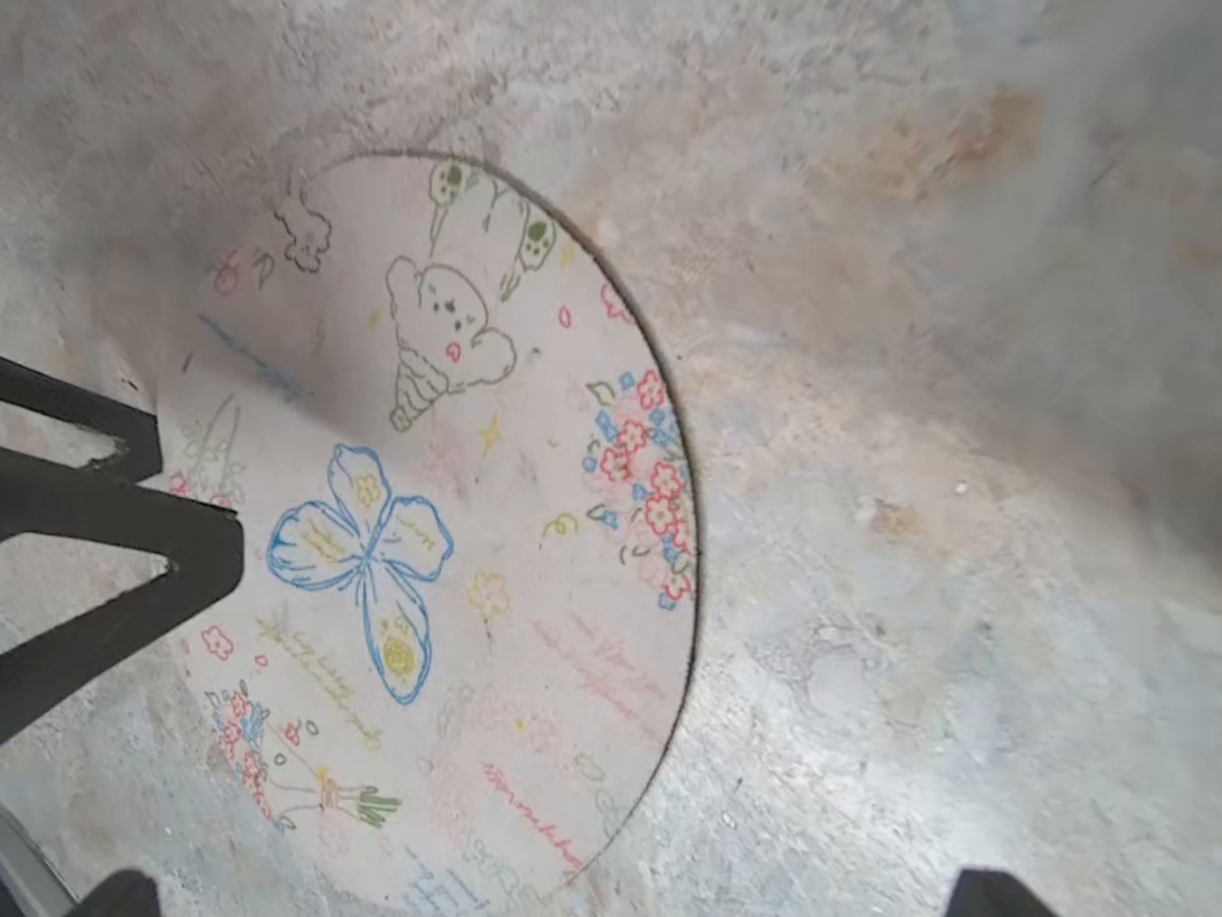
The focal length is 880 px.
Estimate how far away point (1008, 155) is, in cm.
14.4
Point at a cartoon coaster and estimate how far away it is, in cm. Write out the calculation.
Location: (419, 402)
Opposite edges: (400, 156), (465, 915)
Span in the image = √((465 - 400)² + (915 - 156)²) = 762 px
True span ≈ 17.8 cm
Distance from the camera = focal length × true span / span in the image = 880 × 17.8 / 762 = 20.6 cm
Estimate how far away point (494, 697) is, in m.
0.212
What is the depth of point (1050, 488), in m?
0.145
